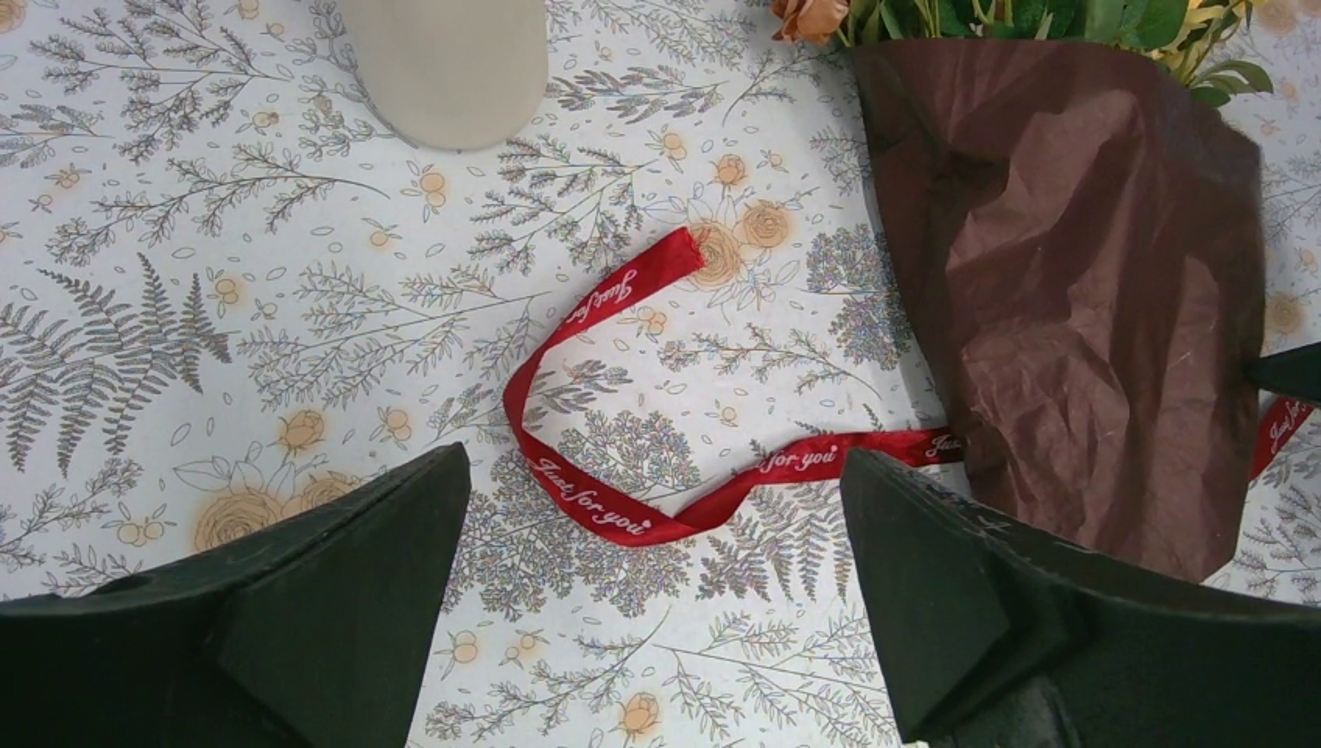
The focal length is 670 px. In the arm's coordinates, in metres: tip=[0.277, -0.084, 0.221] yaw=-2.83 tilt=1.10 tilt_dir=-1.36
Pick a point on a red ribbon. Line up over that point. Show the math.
Red ribbon: at (594, 502)
Where the gripper would land: (588, 501)
Error right in the image ≈ 0.003 m
Error up in the image ≈ -0.001 m
Image right, in the arm's axes = (cos(yaw), sin(yaw)) = (cos(-2.83), sin(-2.83)) = (-0.952, -0.307)
Image up, in the arm's axes = (-sin(yaw), cos(yaw)) = (0.307, -0.952)
Move = error right * image right + error up * image up = 0.003 * (-0.952, -0.307) + (-0.001) * (0.307, -0.952) = (-0.003, 0.000) m
Target = tip + move = (0.277, -0.084) + (-0.003, 0.000) = (0.274, -0.084) m
Distance to move = sqrt((-0.003)^2 + 0.000^2) = 0.003 m
Lined up before the move (within 0.02 m)? 0.003 < 0.02, so yes
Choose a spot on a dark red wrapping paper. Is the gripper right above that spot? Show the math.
Dark red wrapping paper: at (1070, 183)
Where the gripper would land: (588, 501)
Error right in the image ≈ 0.237 m
Error up in the image ≈ 0.159 m
Image right, in the arm's axes = (cos(yaw), sin(yaw)) = (cos(-2.83), sin(-2.83)) = (-0.952, -0.307)
Image up, in the arm's axes = (-sin(yaw), cos(yaw)) = (0.307, -0.952)
Move = error right * image right + error up * image up = 0.237 * (-0.952, -0.307) + 0.159 * (0.307, -0.952) = (-0.177, -0.224) m
Target = tip + move = (0.277, -0.084) + (-0.177, -0.224) = (0.100, -0.308) m
Distance to move = sqrt((-0.177)^2 + (-0.224)^2) = 0.285 m
Lined up (within 0.02 m)? 0.285 >= 0.02, so no
